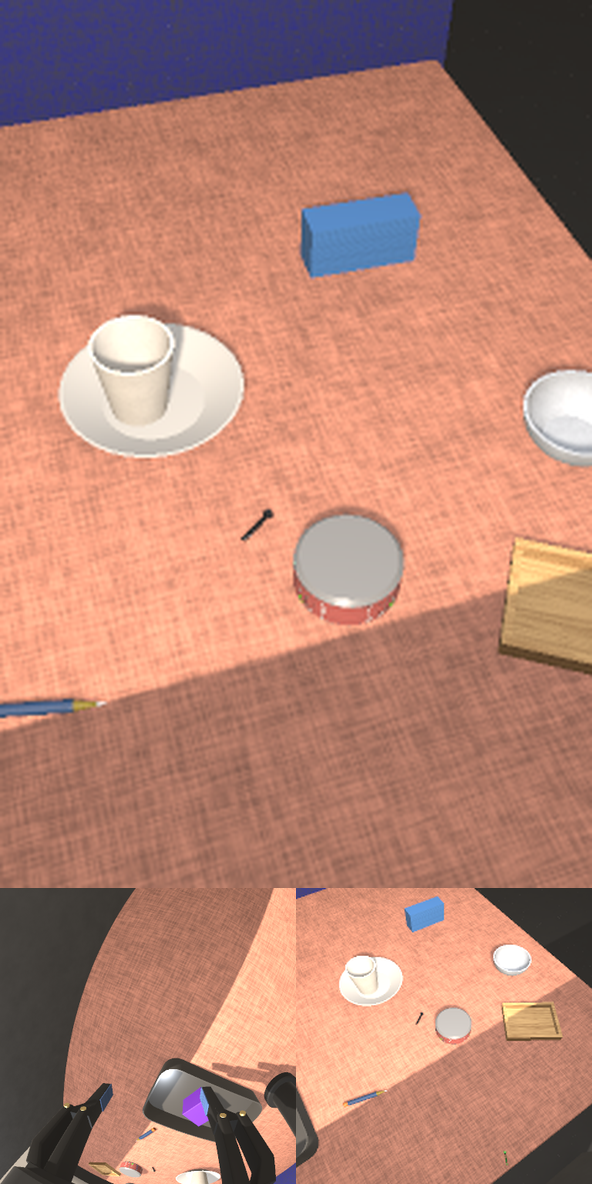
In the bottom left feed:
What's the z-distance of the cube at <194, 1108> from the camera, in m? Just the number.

0.246

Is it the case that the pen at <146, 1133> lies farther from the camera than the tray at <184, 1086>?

yes

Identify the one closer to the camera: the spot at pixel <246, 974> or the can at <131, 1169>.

spot at pixel <246, 974>

